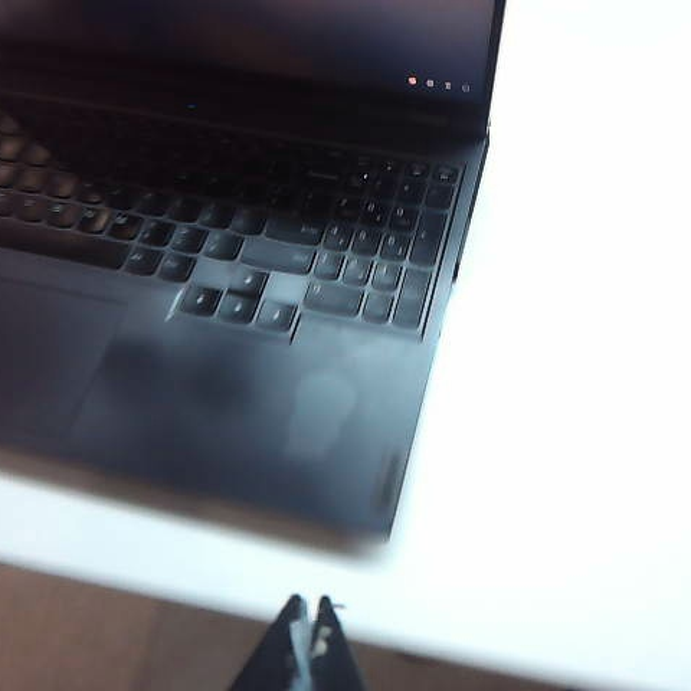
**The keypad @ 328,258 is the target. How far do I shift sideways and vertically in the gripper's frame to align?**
left 1.6 centimetres; down 6.0 centimetres

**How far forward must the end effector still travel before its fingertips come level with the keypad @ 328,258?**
25.5 centimetres

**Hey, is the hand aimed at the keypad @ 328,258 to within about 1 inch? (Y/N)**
N

